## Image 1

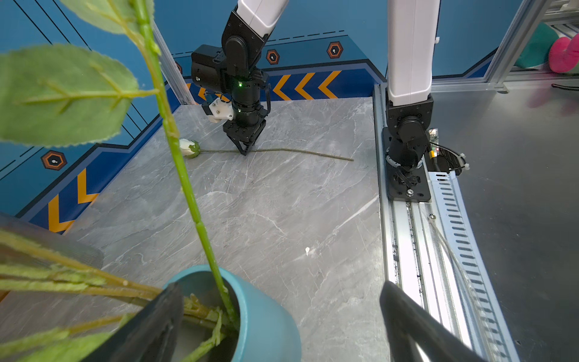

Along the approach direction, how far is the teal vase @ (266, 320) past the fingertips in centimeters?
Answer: Approximately 2.7 cm.
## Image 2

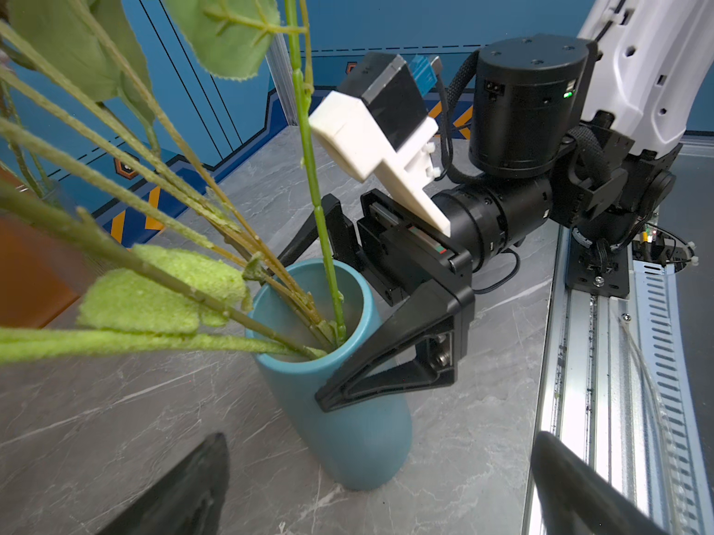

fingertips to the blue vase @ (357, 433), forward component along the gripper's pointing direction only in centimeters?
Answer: The blue vase @ (357, 433): 8.3 cm.
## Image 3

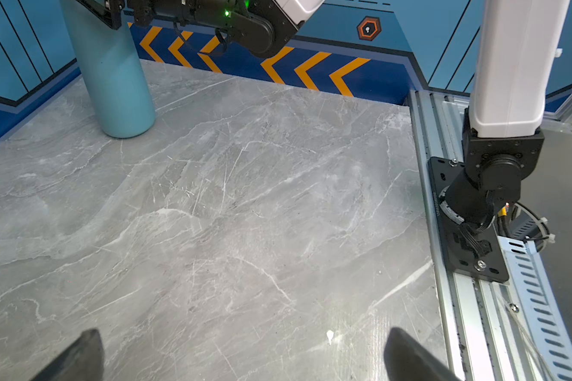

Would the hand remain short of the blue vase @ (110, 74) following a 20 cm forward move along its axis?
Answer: yes
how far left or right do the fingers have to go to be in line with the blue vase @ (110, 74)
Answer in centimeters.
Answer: Best guess: 19.8 cm left.
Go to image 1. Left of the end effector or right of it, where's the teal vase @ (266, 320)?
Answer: left
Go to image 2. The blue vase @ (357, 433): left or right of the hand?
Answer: Easy: left.
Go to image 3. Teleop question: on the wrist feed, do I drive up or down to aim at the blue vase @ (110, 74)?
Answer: Up, as the camera sees it.
